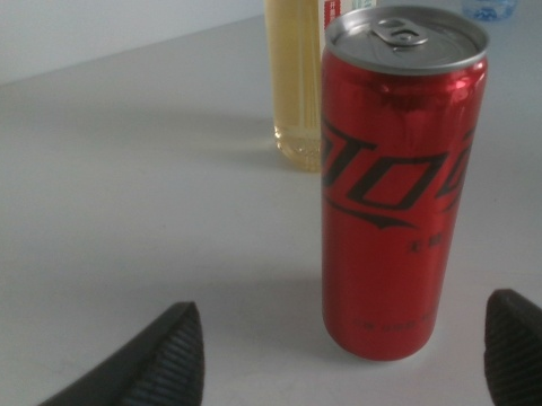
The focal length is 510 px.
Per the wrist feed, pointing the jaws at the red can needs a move up.
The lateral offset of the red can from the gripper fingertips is 2.0 centimetres to the right.
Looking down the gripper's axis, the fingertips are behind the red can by 6.0 centimetres.
